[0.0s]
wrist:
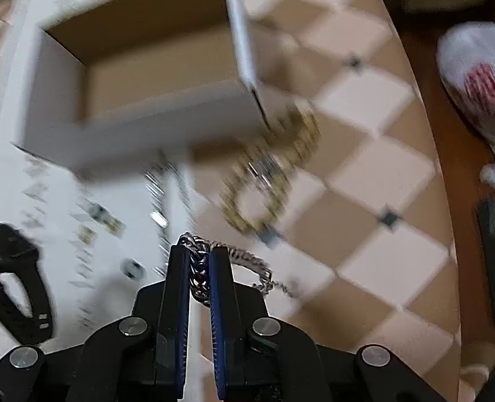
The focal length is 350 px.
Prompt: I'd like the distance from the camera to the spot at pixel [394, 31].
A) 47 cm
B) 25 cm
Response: B

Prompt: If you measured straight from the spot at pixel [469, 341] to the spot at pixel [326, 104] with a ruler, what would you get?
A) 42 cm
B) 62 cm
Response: B

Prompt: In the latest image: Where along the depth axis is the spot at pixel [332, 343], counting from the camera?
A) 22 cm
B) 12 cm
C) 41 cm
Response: A

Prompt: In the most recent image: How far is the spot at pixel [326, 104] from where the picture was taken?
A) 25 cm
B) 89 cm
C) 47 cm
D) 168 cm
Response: A

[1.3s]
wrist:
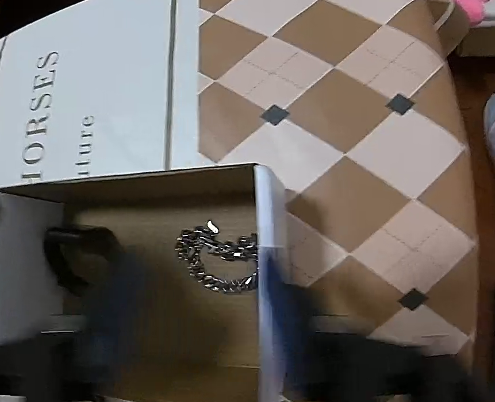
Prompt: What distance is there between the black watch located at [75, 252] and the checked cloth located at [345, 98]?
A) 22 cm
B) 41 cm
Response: A

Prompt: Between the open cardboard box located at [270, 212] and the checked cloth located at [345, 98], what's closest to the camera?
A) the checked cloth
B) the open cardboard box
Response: B

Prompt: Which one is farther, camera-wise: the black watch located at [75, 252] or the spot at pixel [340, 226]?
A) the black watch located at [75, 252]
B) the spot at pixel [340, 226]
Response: A

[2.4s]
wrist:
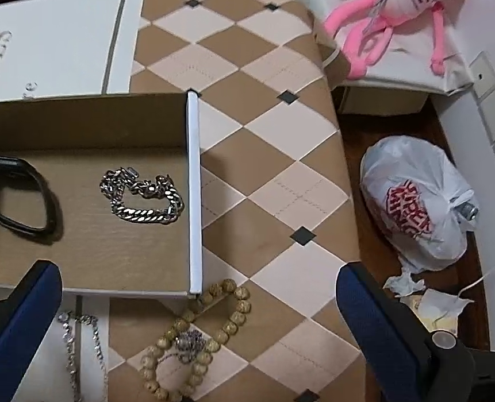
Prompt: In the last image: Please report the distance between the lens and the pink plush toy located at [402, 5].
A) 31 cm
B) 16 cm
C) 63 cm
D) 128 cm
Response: C

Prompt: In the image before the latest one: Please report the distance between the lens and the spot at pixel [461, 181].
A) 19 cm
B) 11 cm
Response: A

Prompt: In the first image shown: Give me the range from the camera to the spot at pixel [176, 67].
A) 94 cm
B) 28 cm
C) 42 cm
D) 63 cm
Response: B

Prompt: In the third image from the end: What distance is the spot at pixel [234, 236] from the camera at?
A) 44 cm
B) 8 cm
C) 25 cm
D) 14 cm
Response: C

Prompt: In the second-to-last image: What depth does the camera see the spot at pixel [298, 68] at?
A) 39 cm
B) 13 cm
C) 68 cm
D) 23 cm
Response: D

